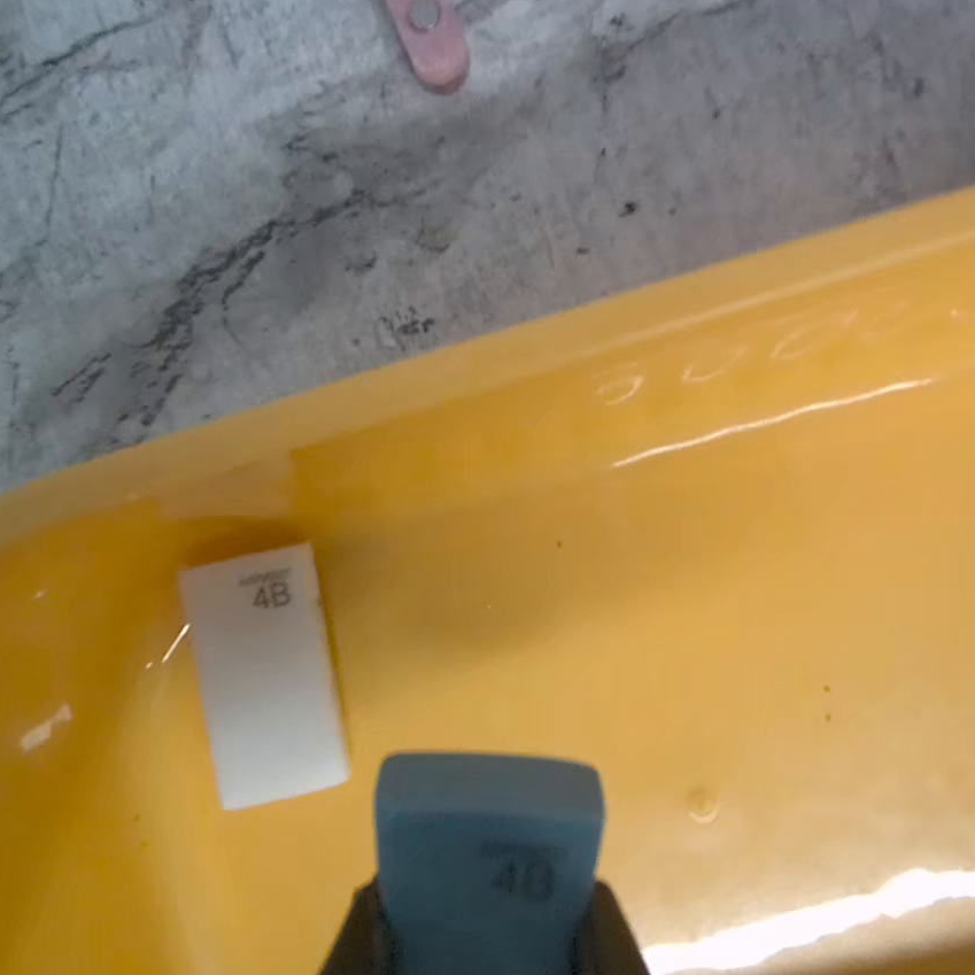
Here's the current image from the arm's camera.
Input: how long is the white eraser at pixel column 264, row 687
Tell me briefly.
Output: close to 4.4 cm
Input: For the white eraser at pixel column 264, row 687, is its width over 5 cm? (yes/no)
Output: no
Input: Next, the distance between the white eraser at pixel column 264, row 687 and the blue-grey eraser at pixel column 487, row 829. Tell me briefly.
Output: Approximately 7.9 cm.
